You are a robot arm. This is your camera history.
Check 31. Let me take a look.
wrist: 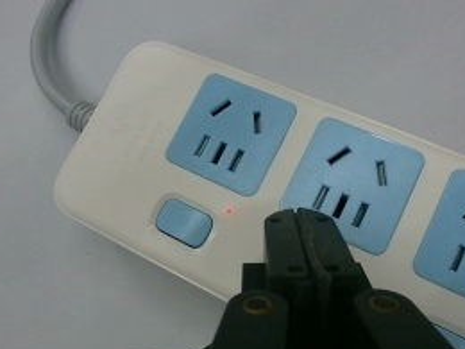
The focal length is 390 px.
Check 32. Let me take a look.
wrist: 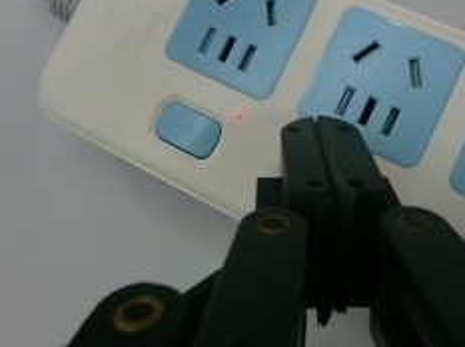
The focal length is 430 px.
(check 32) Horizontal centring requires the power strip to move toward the right.
